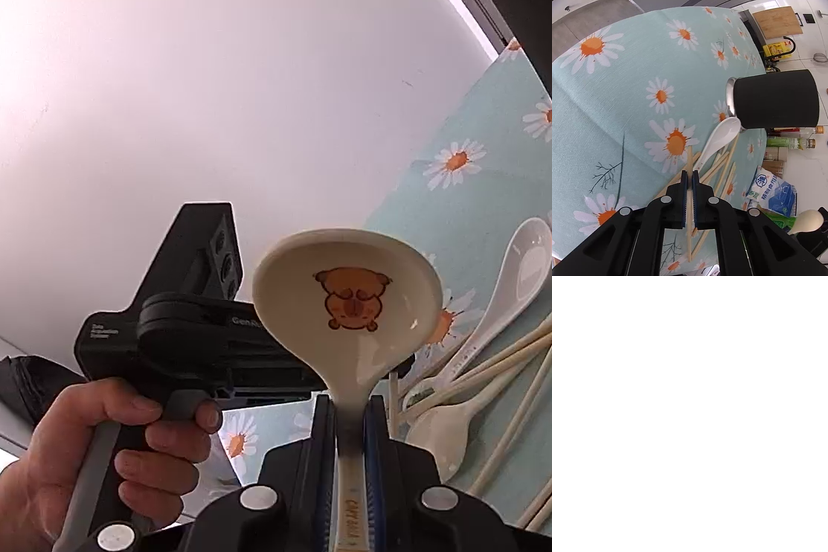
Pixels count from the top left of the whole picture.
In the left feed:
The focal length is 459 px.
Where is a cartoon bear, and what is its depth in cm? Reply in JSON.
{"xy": [342, 304], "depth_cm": 10.3}
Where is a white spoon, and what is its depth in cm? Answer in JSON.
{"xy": [513, 282], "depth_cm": 26.2}
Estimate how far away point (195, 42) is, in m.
1.163
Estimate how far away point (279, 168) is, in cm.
144.5
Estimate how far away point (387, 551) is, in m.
0.068
